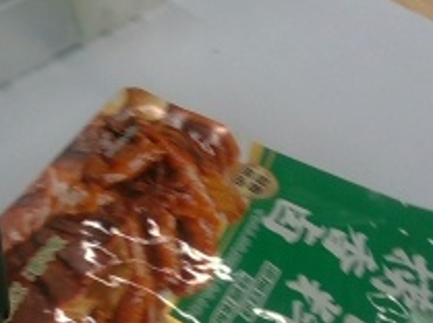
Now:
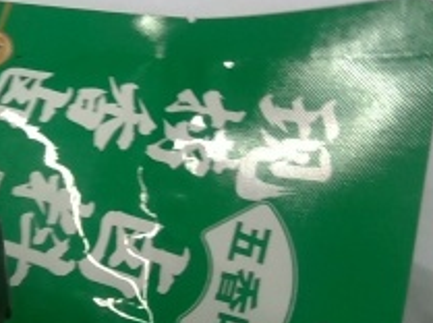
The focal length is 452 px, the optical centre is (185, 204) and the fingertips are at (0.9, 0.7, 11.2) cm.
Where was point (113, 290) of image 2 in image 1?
out of view
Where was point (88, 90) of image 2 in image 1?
[335, 230]
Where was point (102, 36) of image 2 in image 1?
[341, 195]
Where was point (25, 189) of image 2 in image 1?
[295, 284]
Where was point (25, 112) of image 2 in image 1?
[295, 234]
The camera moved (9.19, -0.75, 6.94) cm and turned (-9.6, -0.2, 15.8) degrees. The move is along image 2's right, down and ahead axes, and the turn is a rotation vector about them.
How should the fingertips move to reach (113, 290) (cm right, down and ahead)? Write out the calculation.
Match in image 1: out of view, so can't triangulate
Estimated depth ≈ 10.7 cm
Right of the camera = (x − centre x) × depth ÷ focal length = (113 − 185) × 10.7 ÷ 452 = -1.7 cm
Down from the camera = (y − centre y) × depth ÷ focal length = (290 − 204) × 10.7 ÷ 452 = 2.0 cm
From the fingertips = (right, down, depth) − fingertips = (-1.7, 2.0, 10.7) − (0.9, 0.7, 11.2) = (-2.6, 1.3, -0.5) cm
Between the fingers? maybe
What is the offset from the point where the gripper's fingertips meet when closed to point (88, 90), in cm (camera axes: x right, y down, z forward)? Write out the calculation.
Match in image 1: (335, 230)
Lens distortion: small
Corrected for the turn = (335, 230) rotated by (9.6, 0.2, -15.8) degrees = (330, 112)
Parallax in x = 330 − 88 = 242 px
Pixels from centre = 330 − 185 = 145 px
Depth = (focal length × move right − pixels from centre × move ahead) ÷ parallax = (452 × 9.19 − 145 × 6.94) ÷ 242 = (4153.88 − 1006.3) ÷ 242 = 3147.58 ÷ 242 = 13.0 cm
Right of the camera = (x − centre x) × depth ÷ focal length = (88 − 185) × 13.0 ÷ 452 = -2.8 cm
Down from the camera = (y − centre y) × depth ÷ focal length = (90 − 204) × 13.0 ÷ 452 = -3.3 cm
From the fingertips = (right, down, depth) − fingertips = (-2.8, -3.3, 13.0) − (0.9, 0.7, 11.2) = (-3.7, -4.0, 1.8) cm
Between the fingers? no
